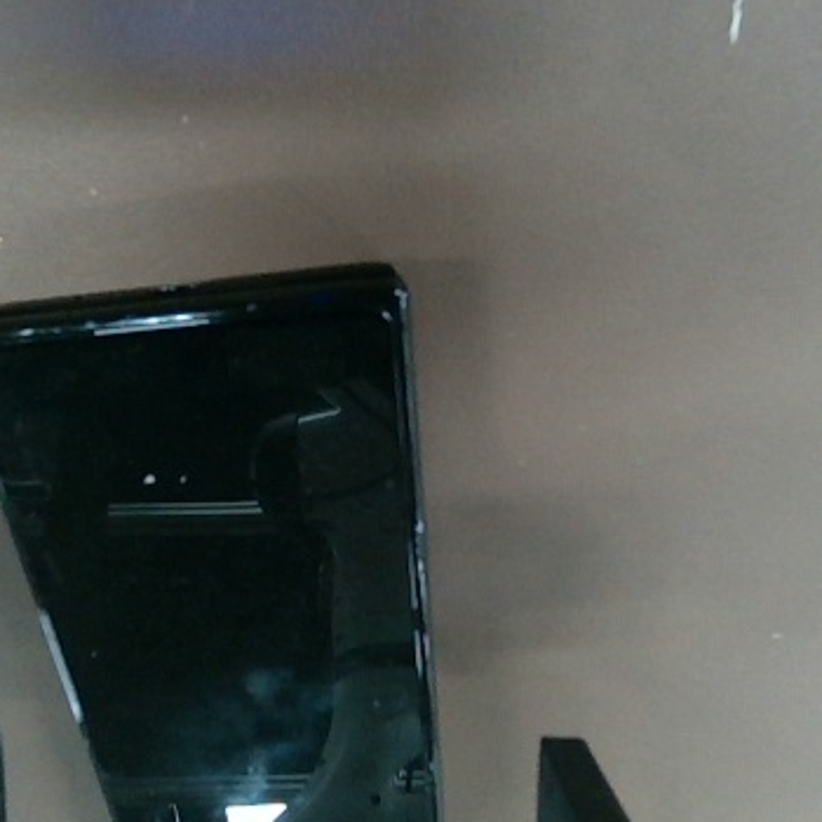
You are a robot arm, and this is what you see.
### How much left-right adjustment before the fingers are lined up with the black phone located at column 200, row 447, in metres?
Left 0.012m

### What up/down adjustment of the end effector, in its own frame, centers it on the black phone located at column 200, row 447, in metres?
Up 0.057m

